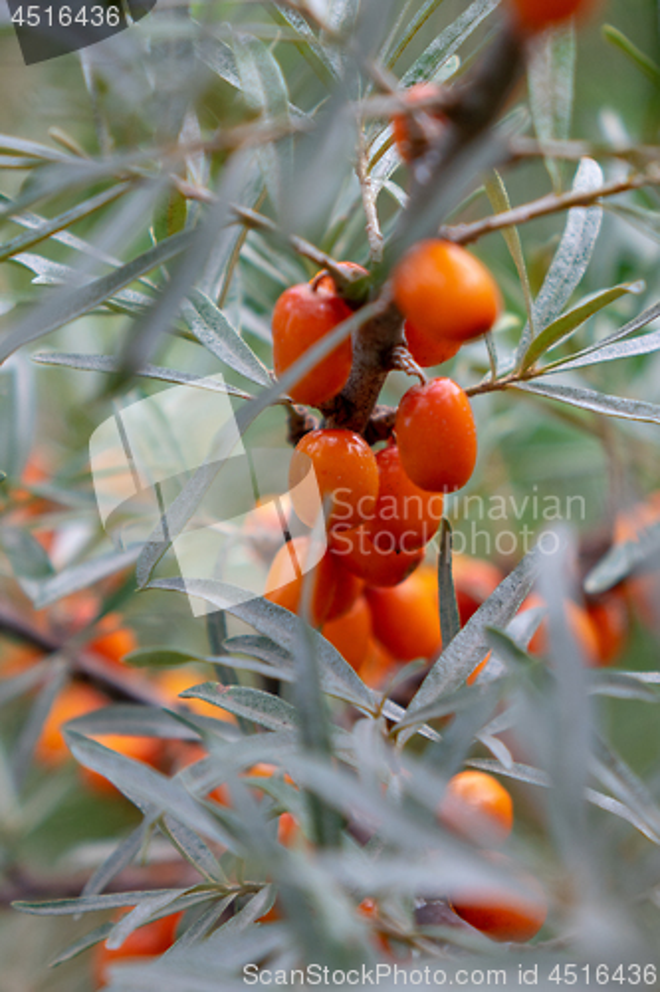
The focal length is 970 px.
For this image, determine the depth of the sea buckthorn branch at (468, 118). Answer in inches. Looks like 2.6 inches.
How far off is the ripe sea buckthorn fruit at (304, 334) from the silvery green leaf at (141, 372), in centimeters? Somewhere around 1.8 centimeters.
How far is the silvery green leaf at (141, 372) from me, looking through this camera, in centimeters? Somewhere near 9.0 centimeters.
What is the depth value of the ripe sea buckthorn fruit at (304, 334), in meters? It's about 0.081 meters away.
